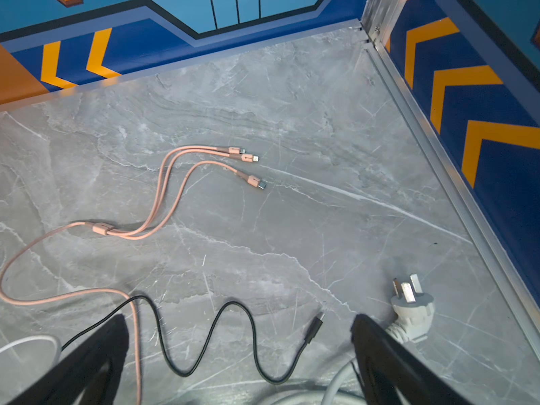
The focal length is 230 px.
Question: In this image, how far are the gripper's fingertips from the white round-headed plug near (411, 308), in centimeters?
Answer: Around 17.9cm.

